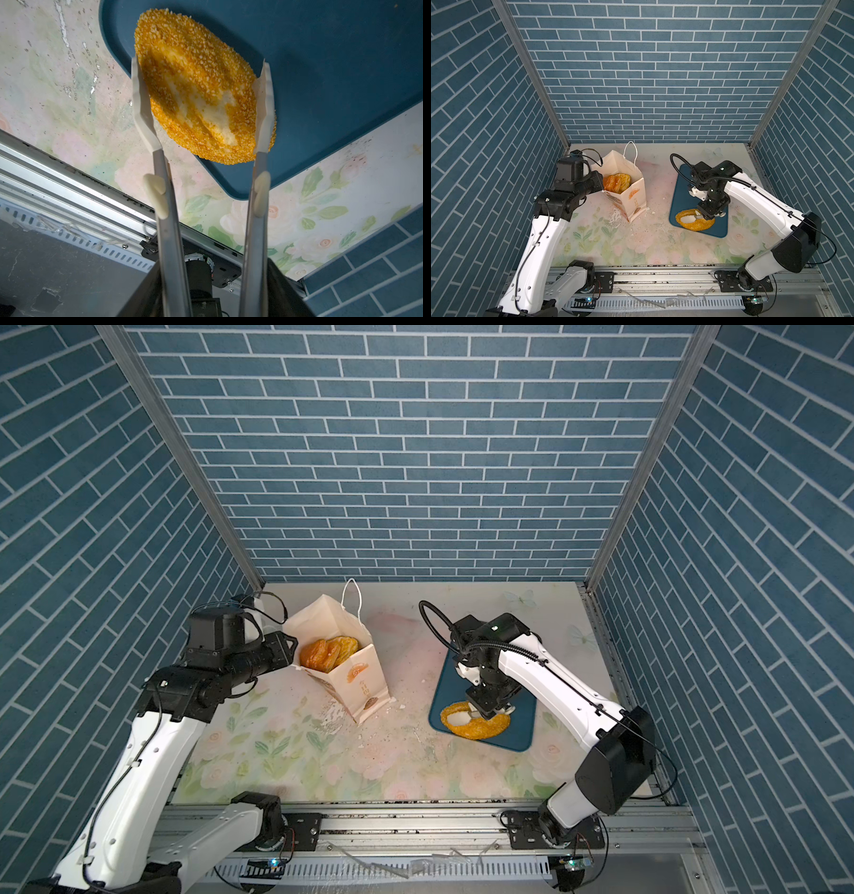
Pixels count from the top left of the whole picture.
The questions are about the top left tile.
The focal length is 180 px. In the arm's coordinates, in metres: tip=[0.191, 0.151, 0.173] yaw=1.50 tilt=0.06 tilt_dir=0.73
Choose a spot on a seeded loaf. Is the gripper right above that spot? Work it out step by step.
Seeded loaf: pixel (200, 96)
Going straight down, the gripper lands at: (203, 143)
Offset right in the picture: about -0.003 m
Offset up in the picture: about 0.066 m
Picture right, in the arm's axes = (cos(yaw), sin(yaw)) = (cos(1.50), sin(1.50)) = (0.071, 0.997)
Picture up, in the arm's axes = (-sin(yaw), cos(yaw)) = (-0.997, 0.071)
Move = offset right * picture right + offset up * picture up = -0.003 * (0.071, 0.997) + 0.066 * (-0.997, 0.071) = (-0.066, 0.002) m
New position = tip + move = (0.191, 0.151) + (-0.066, 0.002) = (0.125, 0.153) m
Distance to move = sqrt((-0.066)^2 + 0.002^2) = 0.066 m
Lined up (within 0.02 m)? 0.066 >= 0.02, so no
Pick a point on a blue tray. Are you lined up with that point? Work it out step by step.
Blue tray: pixel (338, 68)
Going straight down, the gripper lands at: (203, 143)
Offset right in the picture: about 0.147 m
Offset up in the picture: about 0.082 m
Picture right, in the arm's axes = (cos(yaw), sin(yaw)) = (cos(1.50), sin(1.50)) = (0.071, 0.997)
Picture up, in the arm's axes = (-sin(yaw), cos(yaw)) = (-0.997, 0.071)
Move = offset right * picture right + offset up * picture up = 0.147 * (0.071, 0.997) + 0.082 * (-0.997, 0.071) = (-0.071, 0.152) m
New position = tip + move = (0.191, 0.151) + (-0.071, 0.152) = (0.120, 0.303) m
Distance to move = sqrt((-0.071)^2 + 0.152^2) = 0.168 m
Lined up (within 0.02 m)? 0.168 >= 0.02, so no
